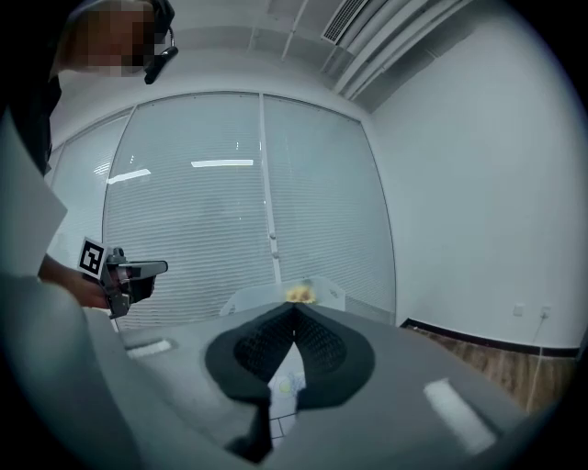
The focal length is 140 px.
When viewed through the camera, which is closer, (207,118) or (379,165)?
(207,118)

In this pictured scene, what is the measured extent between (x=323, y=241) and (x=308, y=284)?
33.2cm

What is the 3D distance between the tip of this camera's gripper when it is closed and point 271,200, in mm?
756

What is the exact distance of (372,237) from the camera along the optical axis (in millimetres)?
1083

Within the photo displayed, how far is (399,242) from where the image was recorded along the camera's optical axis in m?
1.17

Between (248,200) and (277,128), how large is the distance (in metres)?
0.62

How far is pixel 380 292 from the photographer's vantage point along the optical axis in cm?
106.7

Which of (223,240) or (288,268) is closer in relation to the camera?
(223,240)

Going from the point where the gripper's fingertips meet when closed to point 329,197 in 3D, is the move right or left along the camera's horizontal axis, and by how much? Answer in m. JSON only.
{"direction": "right", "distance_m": 0.254}

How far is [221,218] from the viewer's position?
0.71 m

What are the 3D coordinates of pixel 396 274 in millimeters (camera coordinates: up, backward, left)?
(-406, -1176, -1011)

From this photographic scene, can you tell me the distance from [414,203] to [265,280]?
142.3cm

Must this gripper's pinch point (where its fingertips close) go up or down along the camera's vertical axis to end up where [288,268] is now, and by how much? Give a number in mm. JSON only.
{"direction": "down", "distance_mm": 149}

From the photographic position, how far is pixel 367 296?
1.01 m

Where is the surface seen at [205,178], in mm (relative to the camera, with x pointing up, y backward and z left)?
(325, -692, 521)

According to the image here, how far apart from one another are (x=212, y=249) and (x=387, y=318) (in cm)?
157.9

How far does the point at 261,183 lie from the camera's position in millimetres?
810

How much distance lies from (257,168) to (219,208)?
347 millimetres

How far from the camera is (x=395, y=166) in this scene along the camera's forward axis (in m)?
1.17

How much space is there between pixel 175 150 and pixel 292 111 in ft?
3.12

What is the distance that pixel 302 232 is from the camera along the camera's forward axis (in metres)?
0.86

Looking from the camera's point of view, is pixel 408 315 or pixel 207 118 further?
pixel 408 315

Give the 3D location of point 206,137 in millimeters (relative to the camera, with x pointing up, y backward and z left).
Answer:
(636, -703, 580)

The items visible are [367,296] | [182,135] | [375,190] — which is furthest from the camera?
[375,190]

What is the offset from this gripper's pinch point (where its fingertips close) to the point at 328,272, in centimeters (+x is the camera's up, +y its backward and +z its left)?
(-20.1, -79.0, -23.0)

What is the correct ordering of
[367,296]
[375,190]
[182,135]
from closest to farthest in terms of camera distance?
[182,135] < [367,296] < [375,190]

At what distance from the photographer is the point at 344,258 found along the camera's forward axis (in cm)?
95.5
